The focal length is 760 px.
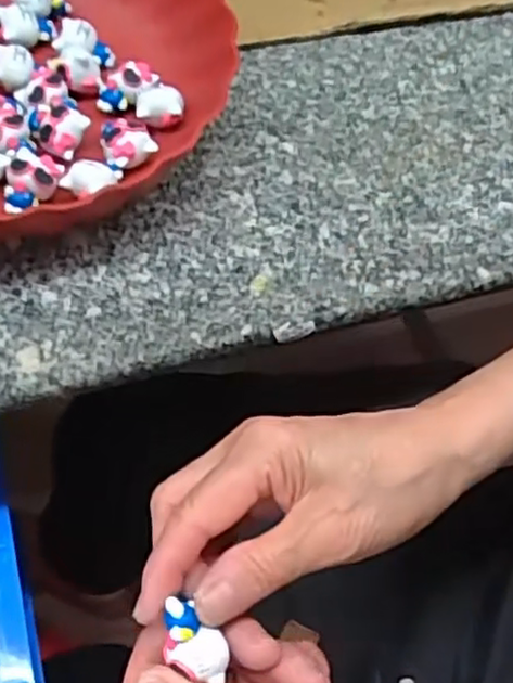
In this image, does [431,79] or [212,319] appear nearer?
[212,319]

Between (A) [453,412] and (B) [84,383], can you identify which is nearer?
(A) [453,412]

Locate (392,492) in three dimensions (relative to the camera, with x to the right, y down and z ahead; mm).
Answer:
(50, 56, 285)

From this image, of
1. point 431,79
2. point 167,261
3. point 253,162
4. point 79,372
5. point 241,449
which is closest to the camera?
point 241,449

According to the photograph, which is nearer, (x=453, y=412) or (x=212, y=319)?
(x=453, y=412)

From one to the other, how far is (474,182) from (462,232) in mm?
39

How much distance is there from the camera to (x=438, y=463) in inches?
11.55

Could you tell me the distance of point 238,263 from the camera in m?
0.388

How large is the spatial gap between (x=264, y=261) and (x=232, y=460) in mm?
134

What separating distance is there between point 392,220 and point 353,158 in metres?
0.049

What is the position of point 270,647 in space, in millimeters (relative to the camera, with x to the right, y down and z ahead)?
(5, 112, 278)

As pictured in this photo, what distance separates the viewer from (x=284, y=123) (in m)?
0.448

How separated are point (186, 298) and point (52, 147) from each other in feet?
0.365

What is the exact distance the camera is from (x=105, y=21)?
1.532ft

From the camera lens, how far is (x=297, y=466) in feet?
0.930

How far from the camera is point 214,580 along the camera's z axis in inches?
11.00

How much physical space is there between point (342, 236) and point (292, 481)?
6.53 inches

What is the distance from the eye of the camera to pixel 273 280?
385 millimetres

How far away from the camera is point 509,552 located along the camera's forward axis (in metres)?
0.399

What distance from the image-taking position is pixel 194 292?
0.376 meters

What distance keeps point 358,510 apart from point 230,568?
52 mm

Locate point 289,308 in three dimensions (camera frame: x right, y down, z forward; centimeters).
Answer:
(1.6, -1.6, 37.9)

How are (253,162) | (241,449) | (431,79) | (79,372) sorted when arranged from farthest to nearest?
(431,79) > (253,162) > (79,372) > (241,449)
